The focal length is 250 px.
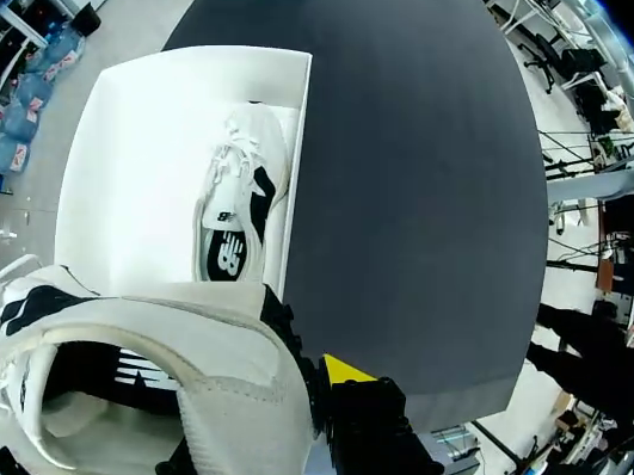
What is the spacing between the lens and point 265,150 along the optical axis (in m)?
0.32

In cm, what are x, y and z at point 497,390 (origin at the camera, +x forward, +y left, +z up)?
(44.2, -48.6, -38.2)

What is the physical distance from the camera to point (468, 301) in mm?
421

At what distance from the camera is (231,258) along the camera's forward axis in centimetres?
31.9

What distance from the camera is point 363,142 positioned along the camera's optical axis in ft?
1.30

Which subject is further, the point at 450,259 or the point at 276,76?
the point at 450,259

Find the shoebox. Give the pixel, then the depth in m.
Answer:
(125, 147), 0.329 m

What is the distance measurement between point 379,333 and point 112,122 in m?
0.56

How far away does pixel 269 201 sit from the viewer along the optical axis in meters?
0.33

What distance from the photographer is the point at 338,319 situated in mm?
382

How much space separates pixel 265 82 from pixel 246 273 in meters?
0.27

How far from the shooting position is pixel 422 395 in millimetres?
403

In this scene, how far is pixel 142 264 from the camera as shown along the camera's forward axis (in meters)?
0.34

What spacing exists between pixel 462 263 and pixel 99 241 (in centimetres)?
63.4

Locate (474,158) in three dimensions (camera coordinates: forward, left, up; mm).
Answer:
(434, -329, 172)

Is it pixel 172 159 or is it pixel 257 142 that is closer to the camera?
pixel 257 142

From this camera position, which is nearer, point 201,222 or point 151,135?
point 201,222

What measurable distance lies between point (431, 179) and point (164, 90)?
18.85 inches
